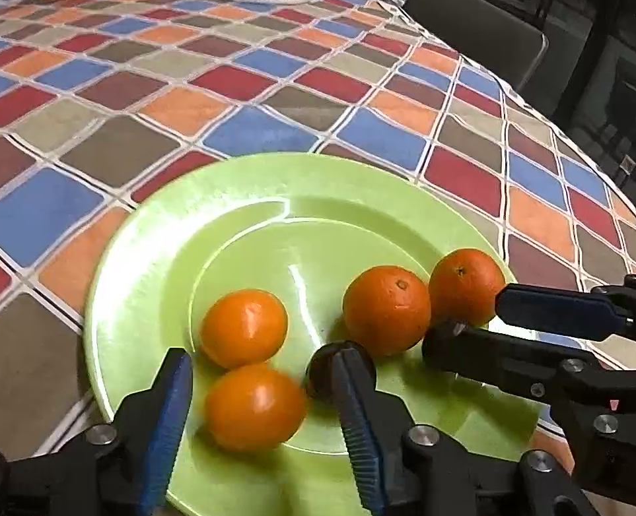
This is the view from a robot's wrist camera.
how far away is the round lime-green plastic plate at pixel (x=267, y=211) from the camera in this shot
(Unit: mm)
Estimated at 223 millimetres.
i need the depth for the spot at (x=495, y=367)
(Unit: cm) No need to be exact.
Looks like 13 centimetres.
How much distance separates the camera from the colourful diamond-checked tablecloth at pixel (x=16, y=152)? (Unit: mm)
Its depth is about 229 millimetres.
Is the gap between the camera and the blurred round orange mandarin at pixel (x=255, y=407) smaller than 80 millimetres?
nope
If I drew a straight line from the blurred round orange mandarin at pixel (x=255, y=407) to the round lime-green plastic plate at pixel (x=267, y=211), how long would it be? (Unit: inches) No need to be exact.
roughly 5 inches
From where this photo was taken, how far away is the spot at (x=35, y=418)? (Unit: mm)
That's 127 millimetres.
